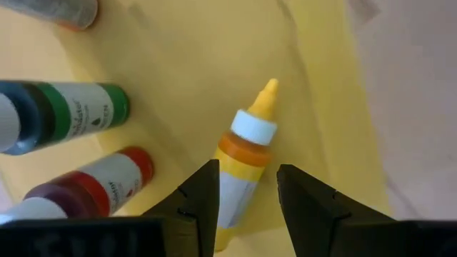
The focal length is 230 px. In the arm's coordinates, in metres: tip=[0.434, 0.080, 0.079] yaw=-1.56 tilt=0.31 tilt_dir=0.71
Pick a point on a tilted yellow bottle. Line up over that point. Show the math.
Tilted yellow bottle: at (243, 160)
Where the gripper would land: (258, 155)
Offset right in the picture: about -0.009 m
Offset up in the picture: about -0.003 m
Picture right, in the arm's axes = (cos(yaw), sin(yaw)) = (cos(-1.56), sin(-1.56)) = (0.011, -1.000)
Picture up, in the arm's axes = (-sin(yaw), cos(yaw)) = (1.000, 0.011)
Move = offset right * picture right + offset up * picture up = -0.009 * (0.011, -1.000) + (-0.003) * (1.000, 0.011) = (-0.003, 0.009) m
Target = tip + move = (0.434, 0.080) + (-0.003, 0.009) = (0.431, 0.089) m
Length of the move = sqrt((-0.003)^2 + 0.009^2) = 0.009 m
Lined up before the move (within 0.02 m)? 0.009 < 0.02, so yes
